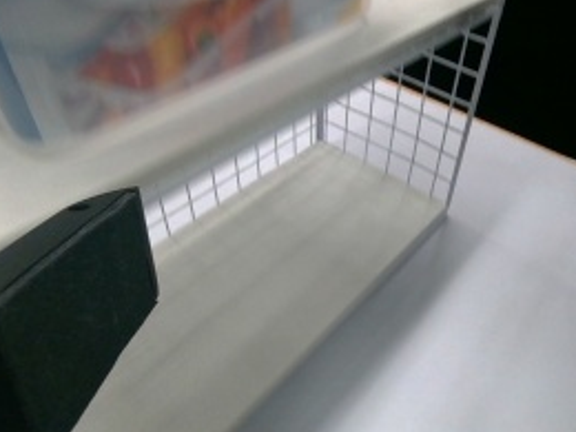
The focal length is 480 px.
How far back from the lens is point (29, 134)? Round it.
about 0.16m
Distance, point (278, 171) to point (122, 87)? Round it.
about 0.30m
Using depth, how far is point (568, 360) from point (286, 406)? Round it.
about 0.20m
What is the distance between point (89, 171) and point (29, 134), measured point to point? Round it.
about 0.02m
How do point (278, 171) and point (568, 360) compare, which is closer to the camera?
point (568, 360)
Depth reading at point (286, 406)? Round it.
about 0.31m
